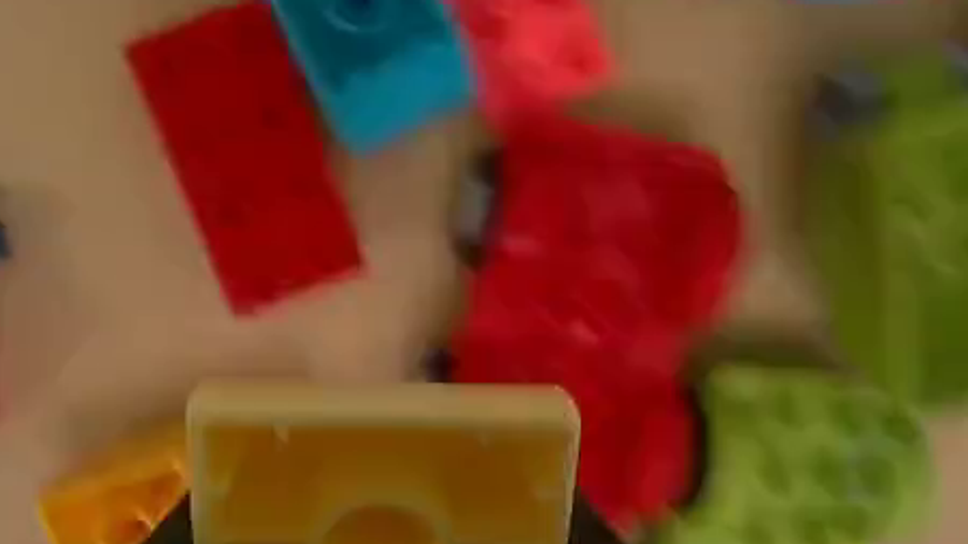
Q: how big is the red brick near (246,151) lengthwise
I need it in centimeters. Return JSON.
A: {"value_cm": 6.4}
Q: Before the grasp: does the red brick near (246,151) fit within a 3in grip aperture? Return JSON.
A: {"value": true}
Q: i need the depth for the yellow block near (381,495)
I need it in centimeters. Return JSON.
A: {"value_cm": 7.1}
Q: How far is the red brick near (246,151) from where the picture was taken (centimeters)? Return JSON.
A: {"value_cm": 18.3}
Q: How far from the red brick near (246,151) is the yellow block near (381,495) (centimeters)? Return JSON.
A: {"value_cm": 12.1}
